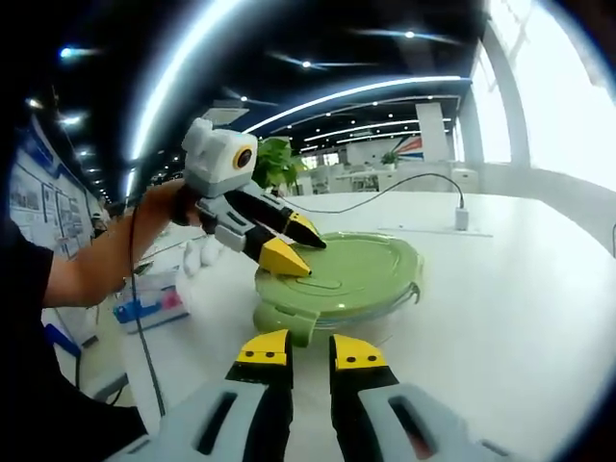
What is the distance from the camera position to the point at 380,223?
0.535 meters

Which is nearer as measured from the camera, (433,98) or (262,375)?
(262,375)

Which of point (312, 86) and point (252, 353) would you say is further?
point (312, 86)

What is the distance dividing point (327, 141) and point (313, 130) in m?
0.527

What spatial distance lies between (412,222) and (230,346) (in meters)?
0.491

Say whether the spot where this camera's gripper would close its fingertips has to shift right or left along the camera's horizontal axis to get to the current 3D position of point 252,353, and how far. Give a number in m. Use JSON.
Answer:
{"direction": "left", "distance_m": 0.040}

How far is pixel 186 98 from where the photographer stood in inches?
95.72

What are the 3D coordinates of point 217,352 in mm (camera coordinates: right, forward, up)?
(-114, 181, -131)

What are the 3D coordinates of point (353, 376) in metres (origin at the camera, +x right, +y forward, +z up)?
(0.013, 0.064, -0.054)

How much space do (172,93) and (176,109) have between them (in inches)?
22.47

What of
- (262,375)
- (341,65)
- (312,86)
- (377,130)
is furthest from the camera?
(377,130)

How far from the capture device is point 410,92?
3379 mm

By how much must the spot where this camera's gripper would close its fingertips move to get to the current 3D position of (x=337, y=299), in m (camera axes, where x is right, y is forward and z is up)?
(0.002, 0.016, 0.009)

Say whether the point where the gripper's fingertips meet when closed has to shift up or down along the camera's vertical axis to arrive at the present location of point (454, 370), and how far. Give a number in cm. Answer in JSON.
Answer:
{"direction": "down", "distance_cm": 6.0}

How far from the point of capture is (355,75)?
9.380 feet

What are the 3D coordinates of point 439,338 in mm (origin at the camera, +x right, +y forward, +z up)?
(120, 158, -102)

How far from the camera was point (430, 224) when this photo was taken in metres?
0.467

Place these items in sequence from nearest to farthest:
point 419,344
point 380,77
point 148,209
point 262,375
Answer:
point 262,375 < point 419,344 < point 148,209 < point 380,77

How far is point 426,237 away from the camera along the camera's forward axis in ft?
1.298

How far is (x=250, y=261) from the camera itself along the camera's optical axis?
41.8cm

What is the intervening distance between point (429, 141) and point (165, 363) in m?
5.169

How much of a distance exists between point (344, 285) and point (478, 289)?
20.1 cm

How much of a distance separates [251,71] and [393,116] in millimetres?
3936

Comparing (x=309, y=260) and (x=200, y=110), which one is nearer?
(x=309, y=260)

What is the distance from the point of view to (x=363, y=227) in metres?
0.523

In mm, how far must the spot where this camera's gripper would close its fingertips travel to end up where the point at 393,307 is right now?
45

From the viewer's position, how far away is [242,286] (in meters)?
0.323
